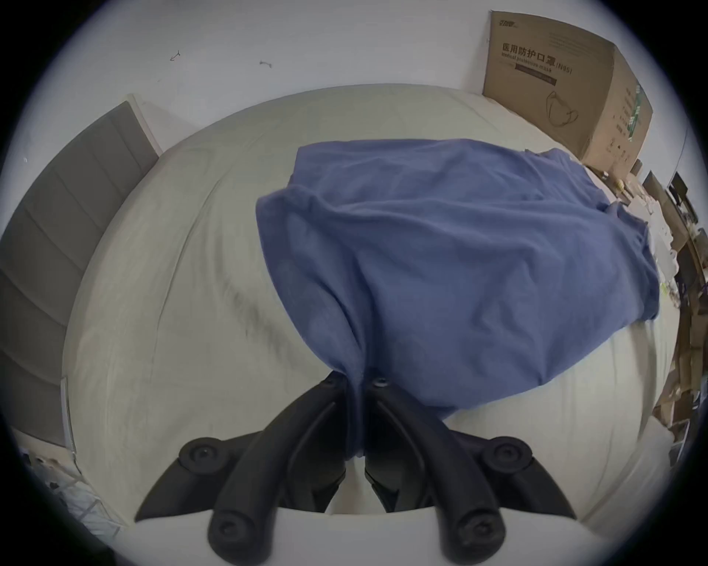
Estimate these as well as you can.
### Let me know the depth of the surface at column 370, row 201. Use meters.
Roughly 0.172 m.

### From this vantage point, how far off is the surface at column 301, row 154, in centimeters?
Estimated at 23.0 cm.

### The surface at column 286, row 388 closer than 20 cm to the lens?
Yes.

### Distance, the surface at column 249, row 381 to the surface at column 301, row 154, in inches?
The distance is about 10.1 in.

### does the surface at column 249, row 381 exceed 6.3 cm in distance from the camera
Yes.

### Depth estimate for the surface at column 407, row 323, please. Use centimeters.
About 12.0 cm.

